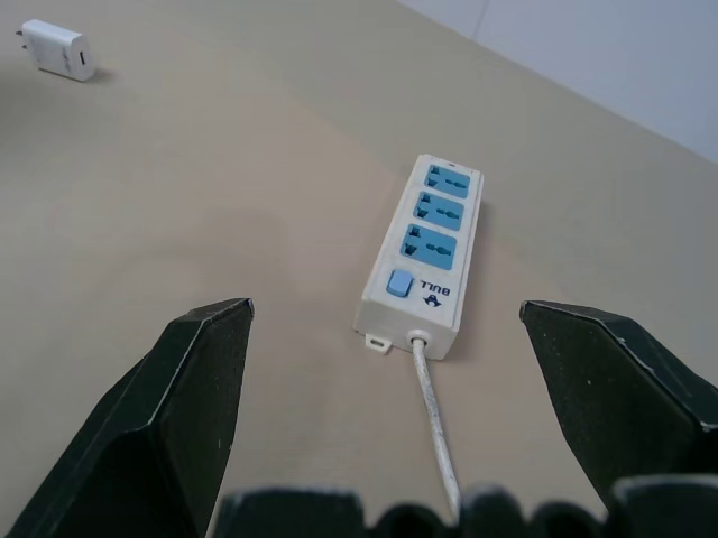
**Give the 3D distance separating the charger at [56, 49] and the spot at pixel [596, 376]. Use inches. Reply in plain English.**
distance from the charger at [56, 49] to the spot at pixel [596, 376] is roughly 18.6 inches

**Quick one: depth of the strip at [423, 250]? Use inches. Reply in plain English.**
Judging by eye, the strip at [423, 250] is 10.6 inches from the camera.

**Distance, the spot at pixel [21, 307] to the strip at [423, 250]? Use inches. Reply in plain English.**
A string stretched from the spot at pixel [21, 307] to the strip at [423, 250] would measure 8.9 inches.

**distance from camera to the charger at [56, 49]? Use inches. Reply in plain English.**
Looking through the camera, the charger at [56, 49] is about 14.9 inches away.

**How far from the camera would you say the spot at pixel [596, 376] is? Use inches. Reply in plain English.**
From where the picture was taken, the spot at pixel [596, 376] is about 3.0 inches away.

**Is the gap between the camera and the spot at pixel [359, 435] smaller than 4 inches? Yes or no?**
No

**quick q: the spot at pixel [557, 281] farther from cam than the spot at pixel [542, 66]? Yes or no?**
No

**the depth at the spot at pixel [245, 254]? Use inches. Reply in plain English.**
The distance between the lens and the spot at pixel [245, 254] is 11.5 inches.

